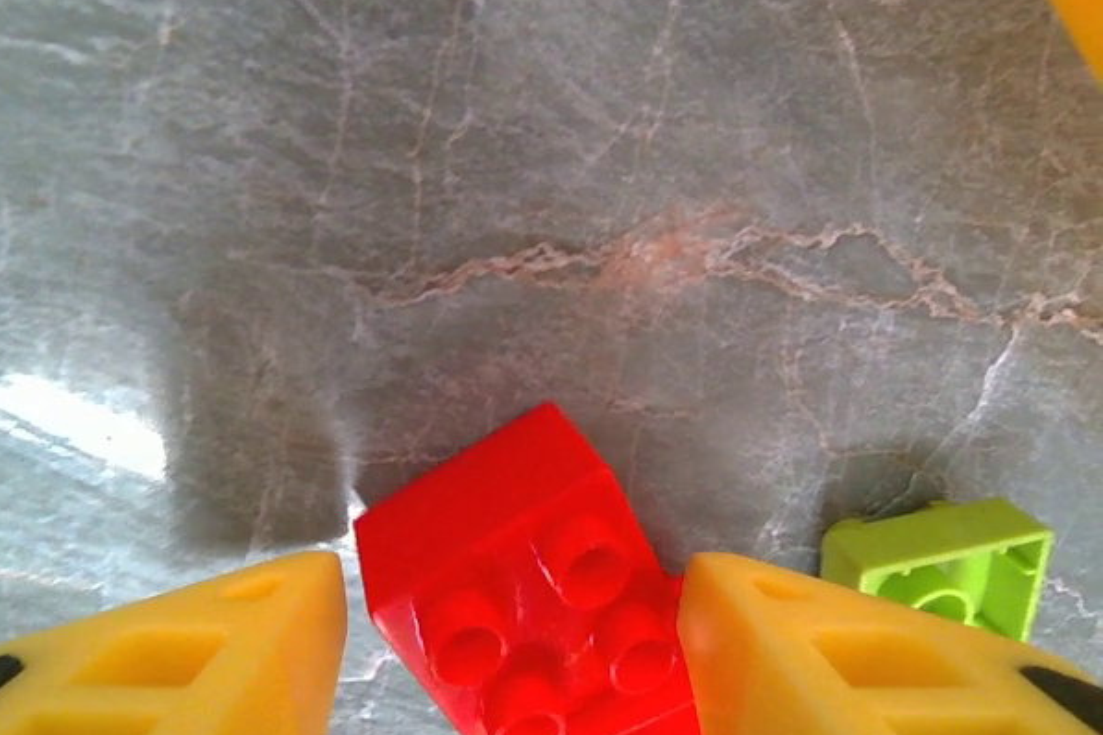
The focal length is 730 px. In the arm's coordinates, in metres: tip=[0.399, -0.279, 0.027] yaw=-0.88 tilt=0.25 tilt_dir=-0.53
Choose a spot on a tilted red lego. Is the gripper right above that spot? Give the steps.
Tilted red lego: pixel (512, 584)
Going straight down, the gripper lands at: (512, 586)
Gap right in the picture: about -0.001 m
Gap up in the picture: about 0.006 m
Picture right, in the arm's axes = (cos(yaw), sin(yaw)) = (cos(-0.88), sin(-0.88)) = (0.637, -0.771)
Picture up, in the arm's axes = (-sin(yaw), cos(yaw)) = (0.771, 0.637)
Move = gap right * picture right + gap up * picture up = -0.001 * (0.637, -0.771) + 0.006 * (0.771, 0.637) = (0.004, 0.005) m
Target = tip + move = (0.399, -0.279) + (0.004, 0.005) = (0.403, -0.274) m
Length of the move = sqrt(0.004^2 + 0.005^2) = 0.006 m
Lined up (within 0.02 m)? 0.006 < 0.02, so yes
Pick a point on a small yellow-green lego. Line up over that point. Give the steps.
Small yellow-green lego: pixel (941, 560)
Going straight down, the gripper lands at: (512, 586)
Gap right in the picture: about 0.063 m
Gap up in the picture: about -0.007 m (measured in the arm's xy plane; from this camera angle, the point appears above the landing spot)
Picture right, in the arm's axes = (cos(yaw), sin(yaw)) = (cos(-0.88), sin(-0.88)) = (0.637, -0.771)
Picture up, in the arm's axes = (-sin(yaw), cos(yaw)) = (0.771, 0.637)
Move = gap right * picture right + gap up * picture up = 0.063 * (0.637, -0.771) + (-0.007) * (0.771, 0.637) = (0.035, -0.053) m
Target = tip + move = (0.399, -0.279) + (0.035, -0.053) = (0.434, -0.332) m
Length of the move = sqrt(0.035^2 + (-0.053)^2) = 0.064 m
Lined up already (within 0.02 m)? 0.064 >= 0.02, so no
